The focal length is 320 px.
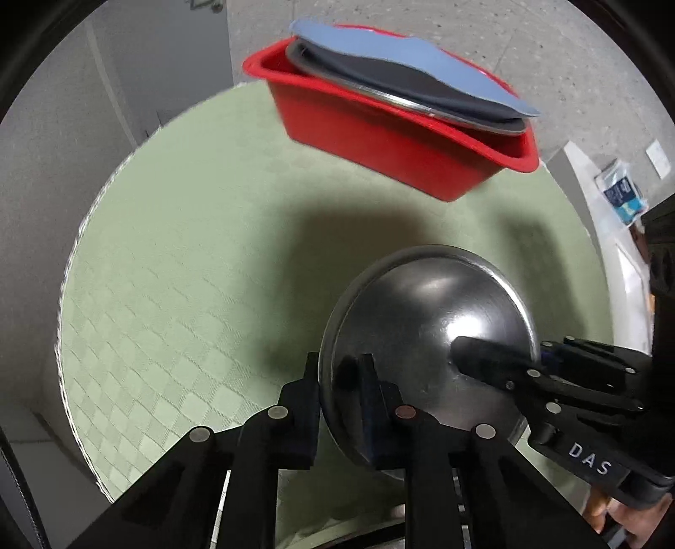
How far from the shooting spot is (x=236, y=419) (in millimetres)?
206

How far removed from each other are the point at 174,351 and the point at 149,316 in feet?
0.138

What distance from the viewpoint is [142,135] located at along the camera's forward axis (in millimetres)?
1008

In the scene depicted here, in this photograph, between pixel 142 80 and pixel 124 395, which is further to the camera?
pixel 142 80

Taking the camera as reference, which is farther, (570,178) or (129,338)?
(570,178)

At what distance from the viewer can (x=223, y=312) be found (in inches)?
9.14

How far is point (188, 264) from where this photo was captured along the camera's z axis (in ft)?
0.795

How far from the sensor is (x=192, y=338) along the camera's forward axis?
0.729ft

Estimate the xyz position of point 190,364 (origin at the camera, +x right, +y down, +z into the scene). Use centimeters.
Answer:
(-11.4, 5.6, 21.5)

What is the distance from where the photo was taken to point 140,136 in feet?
3.325

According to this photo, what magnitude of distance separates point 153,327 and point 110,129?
140.8cm

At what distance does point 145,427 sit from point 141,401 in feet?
0.075

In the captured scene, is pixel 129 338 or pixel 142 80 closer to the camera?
pixel 129 338

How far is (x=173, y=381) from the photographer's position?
0.683ft

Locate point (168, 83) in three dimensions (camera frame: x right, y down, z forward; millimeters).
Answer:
(-572, -746, 708)

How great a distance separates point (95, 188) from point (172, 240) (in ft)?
4.627

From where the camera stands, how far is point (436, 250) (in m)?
0.132
